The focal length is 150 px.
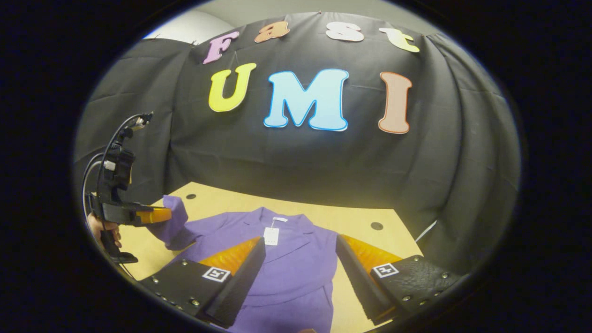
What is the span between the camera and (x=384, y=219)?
1.734 ft

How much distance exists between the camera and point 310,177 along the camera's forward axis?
645mm

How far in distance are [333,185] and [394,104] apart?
489 millimetres

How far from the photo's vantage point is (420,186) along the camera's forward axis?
52.2cm

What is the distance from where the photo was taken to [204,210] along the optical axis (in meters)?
0.510

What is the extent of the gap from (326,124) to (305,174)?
250 mm

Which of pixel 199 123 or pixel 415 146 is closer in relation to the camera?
pixel 415 146

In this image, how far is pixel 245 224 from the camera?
0.460 metres

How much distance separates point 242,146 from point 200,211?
1.250 ft

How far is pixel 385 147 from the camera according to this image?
0.550 metres

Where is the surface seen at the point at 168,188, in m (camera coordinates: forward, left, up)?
(0.840, 0.976, -0.186)

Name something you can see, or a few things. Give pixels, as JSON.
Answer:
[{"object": "sleeve", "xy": [177, 224]}]

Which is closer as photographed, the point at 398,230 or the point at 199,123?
the point at 398,230

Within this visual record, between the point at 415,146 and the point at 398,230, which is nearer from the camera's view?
the point at 398,230

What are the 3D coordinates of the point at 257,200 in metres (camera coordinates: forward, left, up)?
(0.649, 0.176, -0.176)

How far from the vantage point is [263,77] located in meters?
0.569

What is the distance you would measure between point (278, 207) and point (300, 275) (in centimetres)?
35.5

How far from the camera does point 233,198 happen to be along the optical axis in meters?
0.642
